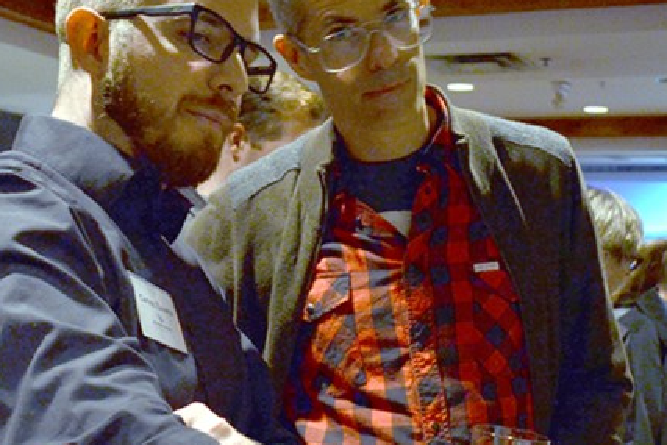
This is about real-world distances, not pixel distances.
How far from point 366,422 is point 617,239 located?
112 centimetres

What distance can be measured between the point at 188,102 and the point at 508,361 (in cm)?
60

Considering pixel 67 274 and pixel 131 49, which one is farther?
pixel 131 49

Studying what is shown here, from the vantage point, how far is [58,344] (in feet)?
2.49

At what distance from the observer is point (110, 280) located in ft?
3.20

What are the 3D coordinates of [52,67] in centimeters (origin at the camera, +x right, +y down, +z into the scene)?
(-182, -100, 714)

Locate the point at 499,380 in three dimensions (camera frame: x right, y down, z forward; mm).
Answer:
(219, 210, 1473)

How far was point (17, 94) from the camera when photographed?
851 cm

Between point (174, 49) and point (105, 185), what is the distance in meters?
0.17

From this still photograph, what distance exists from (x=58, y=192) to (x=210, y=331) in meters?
0.29

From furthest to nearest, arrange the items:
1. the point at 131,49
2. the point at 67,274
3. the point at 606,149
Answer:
the point at 606,149, the point at 131,49, the point at 67,274

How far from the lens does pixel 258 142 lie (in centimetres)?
239

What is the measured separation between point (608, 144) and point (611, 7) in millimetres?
4740

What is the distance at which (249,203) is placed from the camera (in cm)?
160

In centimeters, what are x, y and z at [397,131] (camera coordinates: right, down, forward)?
(9, -12, 154)

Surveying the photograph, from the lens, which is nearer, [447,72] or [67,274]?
[67,274]

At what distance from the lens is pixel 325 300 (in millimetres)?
1507

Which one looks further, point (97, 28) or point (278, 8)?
point (278, 8)

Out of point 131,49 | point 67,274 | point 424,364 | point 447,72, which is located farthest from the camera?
point 447,72

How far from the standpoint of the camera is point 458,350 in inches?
57.9

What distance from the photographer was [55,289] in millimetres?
811

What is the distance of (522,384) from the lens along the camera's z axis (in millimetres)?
1501

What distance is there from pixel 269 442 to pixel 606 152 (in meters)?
9.88
